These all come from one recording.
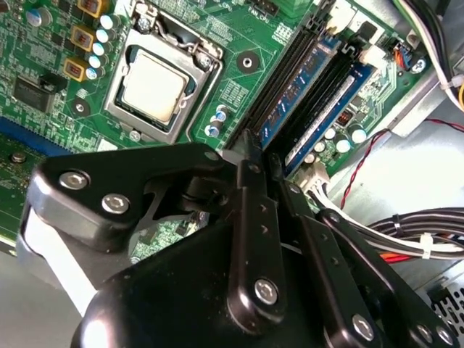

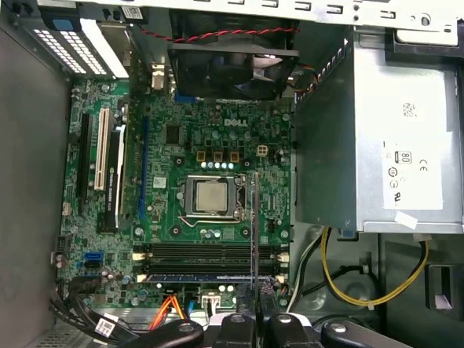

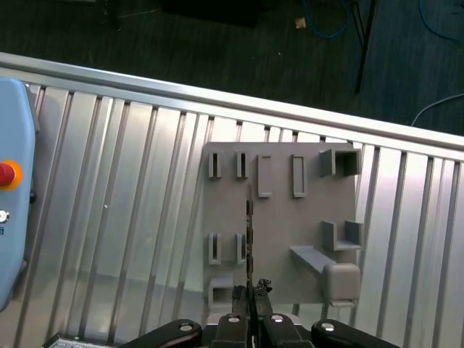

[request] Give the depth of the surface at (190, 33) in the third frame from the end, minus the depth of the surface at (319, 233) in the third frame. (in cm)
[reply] -23.9
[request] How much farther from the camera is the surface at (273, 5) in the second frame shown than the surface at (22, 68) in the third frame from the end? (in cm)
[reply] 3.4
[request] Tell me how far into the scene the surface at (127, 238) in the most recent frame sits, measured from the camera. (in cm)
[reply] 38.5
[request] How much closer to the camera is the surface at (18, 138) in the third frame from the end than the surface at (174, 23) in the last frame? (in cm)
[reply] 108.8
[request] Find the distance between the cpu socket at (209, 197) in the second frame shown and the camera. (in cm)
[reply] 33.3
